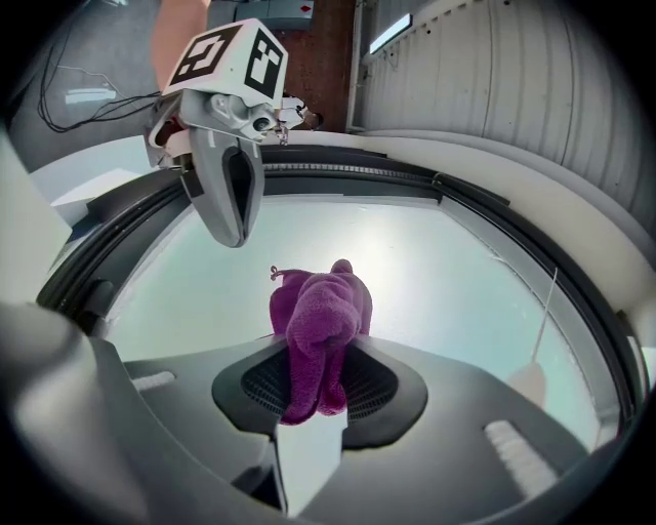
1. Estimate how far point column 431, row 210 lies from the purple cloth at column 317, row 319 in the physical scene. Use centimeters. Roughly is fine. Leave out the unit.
51
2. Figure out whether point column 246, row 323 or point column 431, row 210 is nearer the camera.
point column 246, row 323
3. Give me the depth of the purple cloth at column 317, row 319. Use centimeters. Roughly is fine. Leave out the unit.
7
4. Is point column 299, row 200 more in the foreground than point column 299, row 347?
no
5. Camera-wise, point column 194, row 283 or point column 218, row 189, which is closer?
point column 218, row 189
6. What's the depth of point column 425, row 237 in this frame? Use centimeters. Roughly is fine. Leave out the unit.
28
